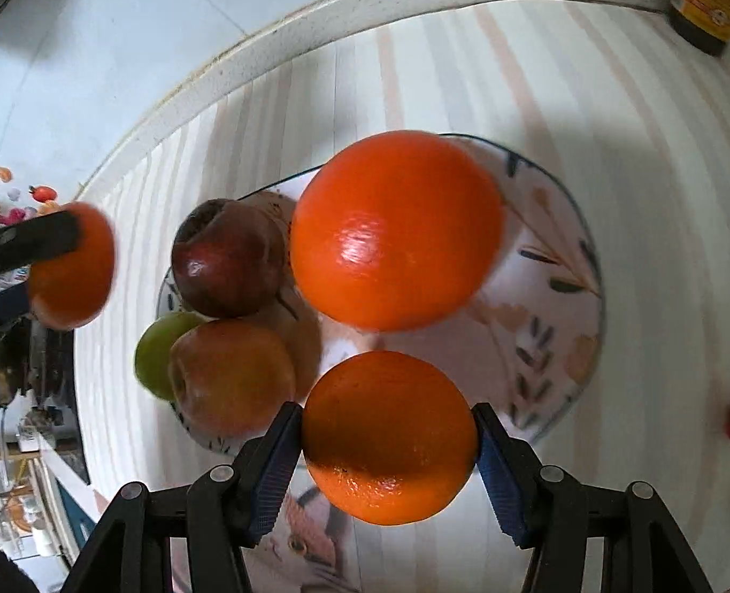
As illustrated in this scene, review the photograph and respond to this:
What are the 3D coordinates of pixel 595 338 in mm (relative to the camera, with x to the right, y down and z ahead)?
(90, 15, 107)

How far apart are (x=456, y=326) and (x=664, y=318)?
0.112m

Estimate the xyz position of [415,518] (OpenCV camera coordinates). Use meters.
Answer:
(0.015, 0.071, 0.088)

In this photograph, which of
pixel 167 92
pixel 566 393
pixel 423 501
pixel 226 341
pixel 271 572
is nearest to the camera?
pixel 423 501

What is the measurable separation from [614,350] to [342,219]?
137mm

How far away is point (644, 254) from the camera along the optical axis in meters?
0.124

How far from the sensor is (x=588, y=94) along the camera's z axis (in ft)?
0.474

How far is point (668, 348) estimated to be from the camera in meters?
0.111

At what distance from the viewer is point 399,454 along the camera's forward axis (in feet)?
0.282

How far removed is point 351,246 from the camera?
101mm

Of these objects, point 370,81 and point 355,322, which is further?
point 370,81

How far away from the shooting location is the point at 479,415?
9.7cm

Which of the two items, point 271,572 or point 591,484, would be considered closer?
point 591,484

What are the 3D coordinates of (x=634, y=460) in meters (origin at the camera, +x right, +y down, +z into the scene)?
(0.134, 0.079, 0.109)

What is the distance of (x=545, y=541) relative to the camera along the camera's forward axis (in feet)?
0.143

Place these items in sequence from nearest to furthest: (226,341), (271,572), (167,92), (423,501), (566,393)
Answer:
(423,501) → (566,393) → (226,341) → (271,572) → (167,92)

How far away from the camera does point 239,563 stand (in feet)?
0.146

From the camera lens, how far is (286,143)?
0.755ft

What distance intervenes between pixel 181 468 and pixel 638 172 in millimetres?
399

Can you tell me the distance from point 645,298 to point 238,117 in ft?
1.120

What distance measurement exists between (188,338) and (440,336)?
0.122 meters

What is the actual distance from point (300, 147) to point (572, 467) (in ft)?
0.863

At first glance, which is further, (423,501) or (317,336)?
(317,336)
